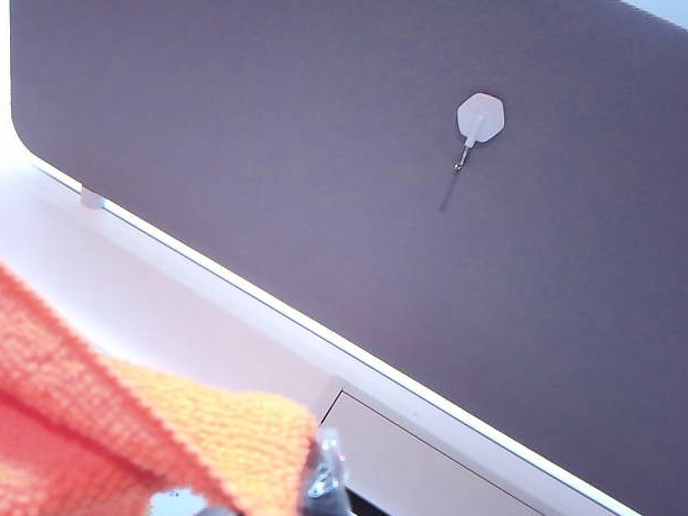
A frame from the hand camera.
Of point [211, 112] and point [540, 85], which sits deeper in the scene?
point [211, 112]

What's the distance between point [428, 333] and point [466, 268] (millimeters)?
71

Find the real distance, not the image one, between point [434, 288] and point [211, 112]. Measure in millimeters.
228

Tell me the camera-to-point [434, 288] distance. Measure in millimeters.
403

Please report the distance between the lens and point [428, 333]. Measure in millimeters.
423

